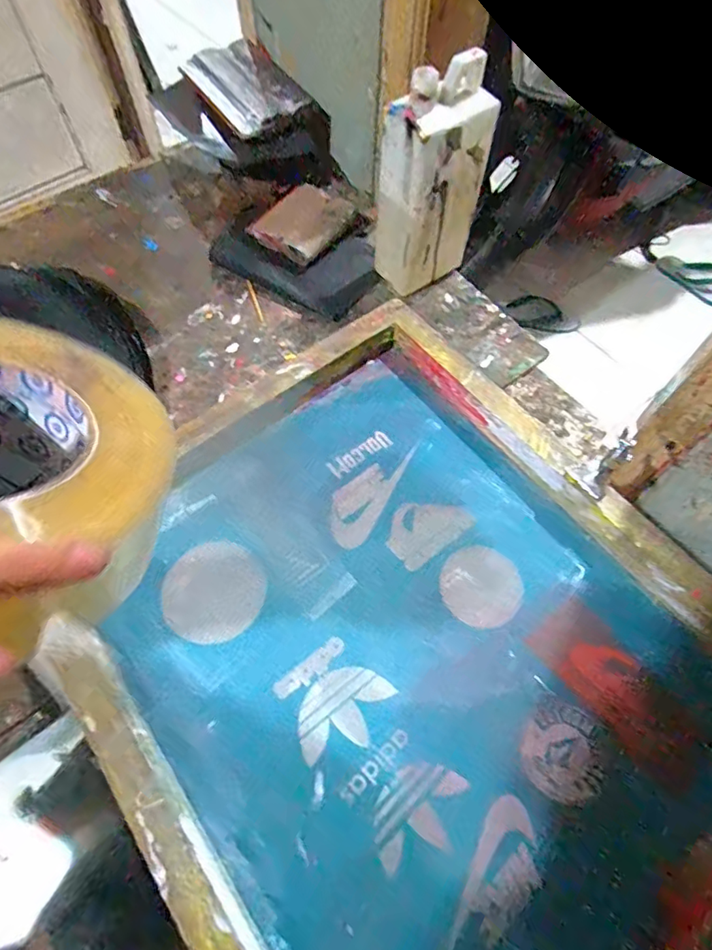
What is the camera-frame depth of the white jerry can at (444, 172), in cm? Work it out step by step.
Edge pixels: (463, 51), (402, 297)
Physical size across the line of sight ~ 26.2 cm
Size in the image = sqrt((463 - 402)**2 + (297 - 51)**2) = 253 px
Focal length ~ 520 px
Depth = focal length * physical size / size in the image = 520 * 26.2 / 253 = 53.8 cm
